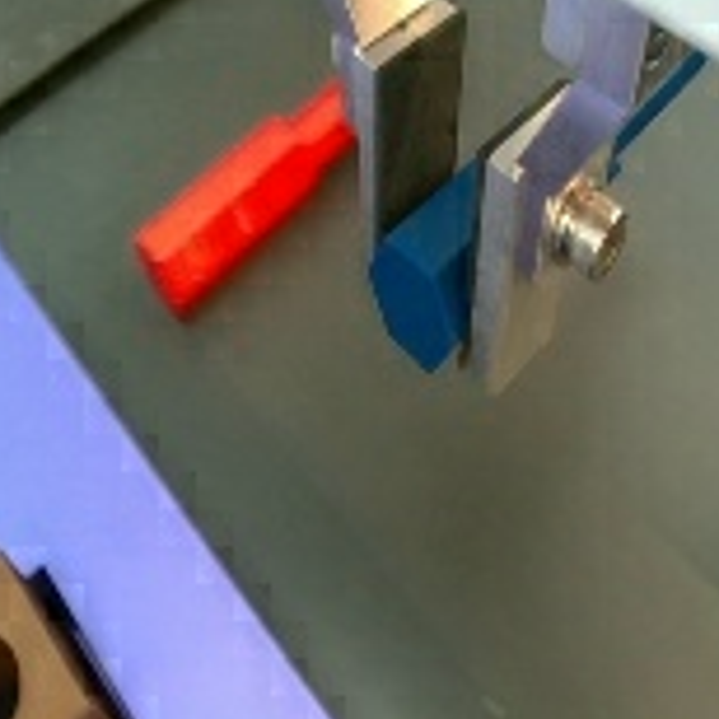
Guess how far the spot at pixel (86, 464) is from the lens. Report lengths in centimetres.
14.4 centimetres
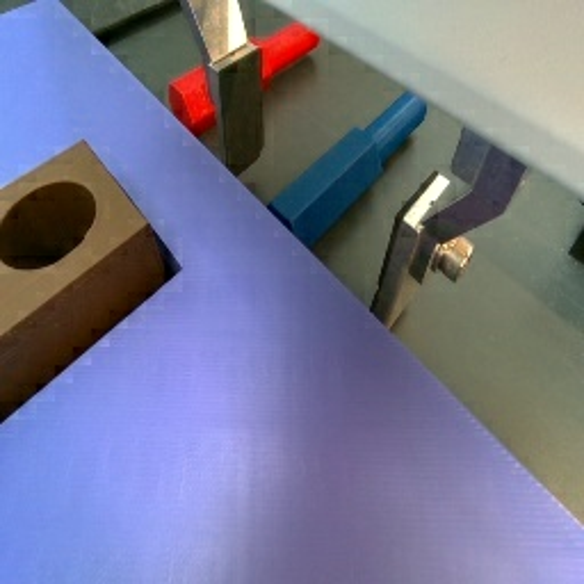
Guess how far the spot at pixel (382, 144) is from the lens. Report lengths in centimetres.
16.5 centimetres
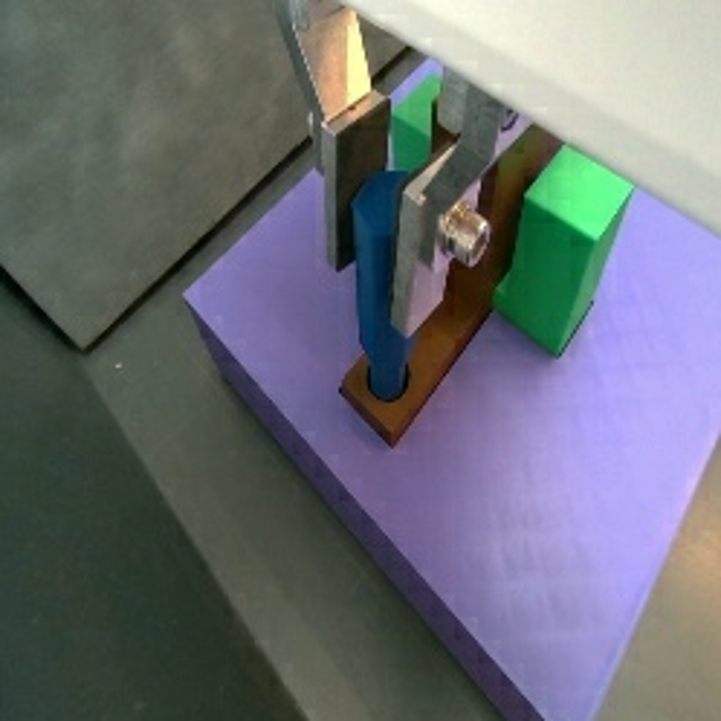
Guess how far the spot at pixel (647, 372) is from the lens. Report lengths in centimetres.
20.0 centimetres
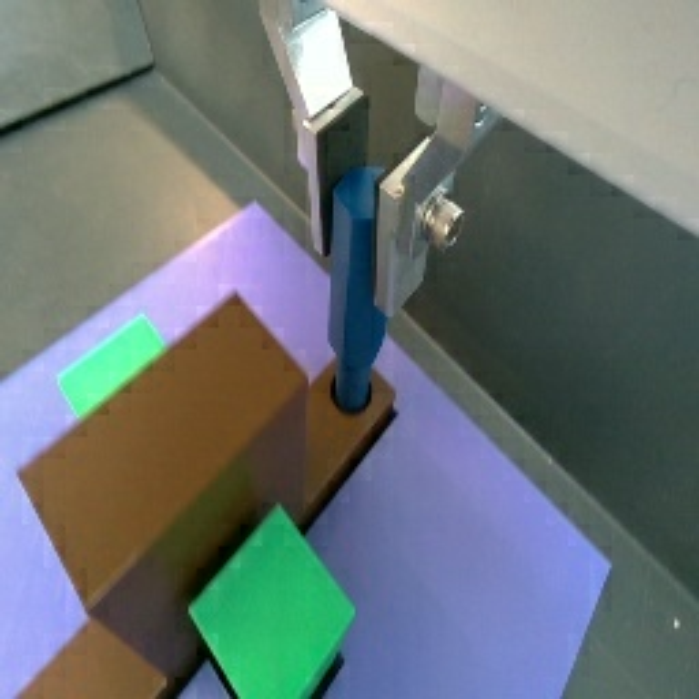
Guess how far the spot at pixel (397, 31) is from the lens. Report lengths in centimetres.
8.0 centimetres
